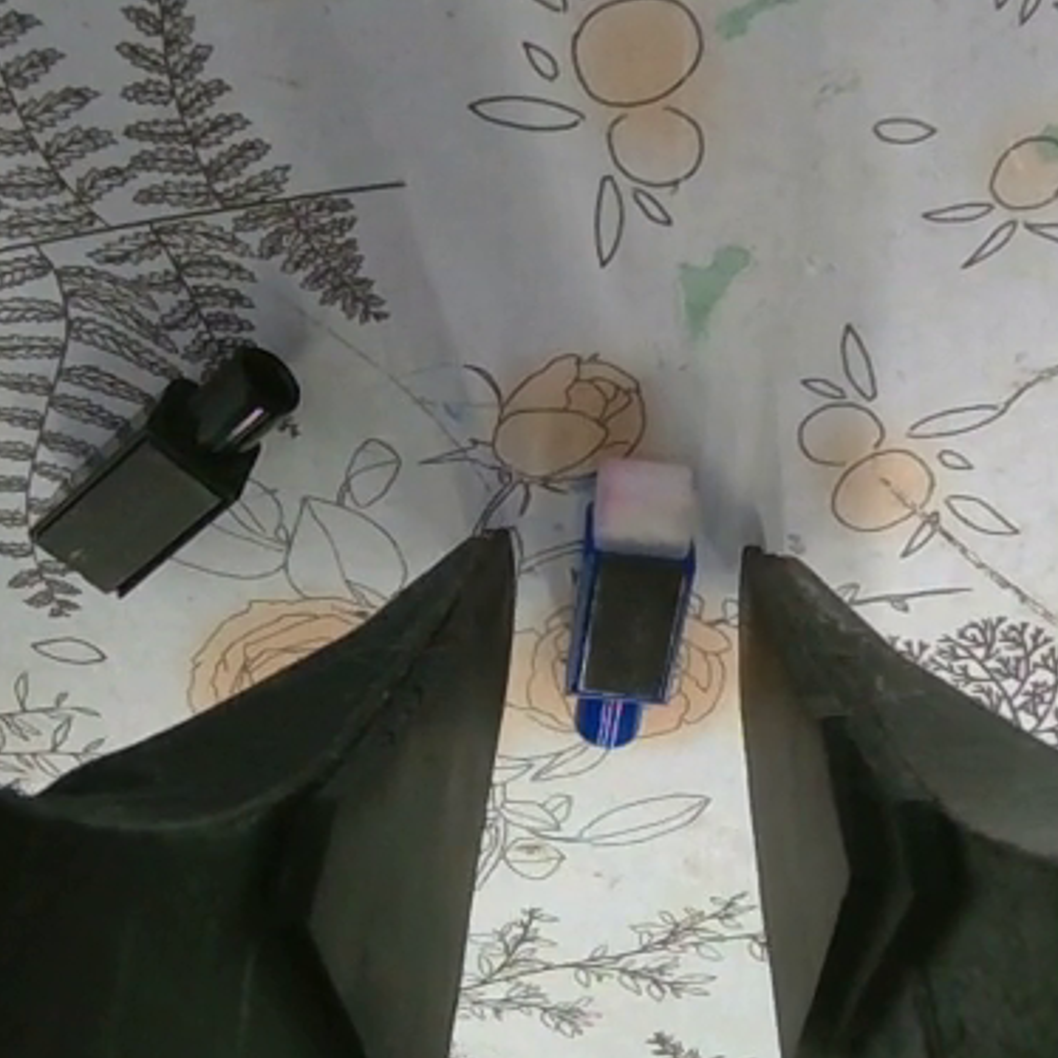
(1) Would a hand coming straight in from the right edge of the frame pass the blue pen cap @ 629,609's horizontal position before reaching the black cap @ 168,473's?
Solution: yes
(2) Suppose the robot picks up the black cap @ 168,473, then the blue pen cap @ 629,609. Which way does its hand move between the picks, left or right?
Solution: right
